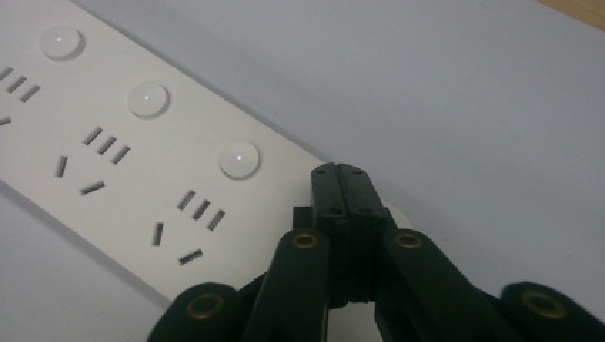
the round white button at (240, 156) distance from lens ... 10.9 centimeters
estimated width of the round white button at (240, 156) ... 1.3 centimeters
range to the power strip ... 10.7 centimeters
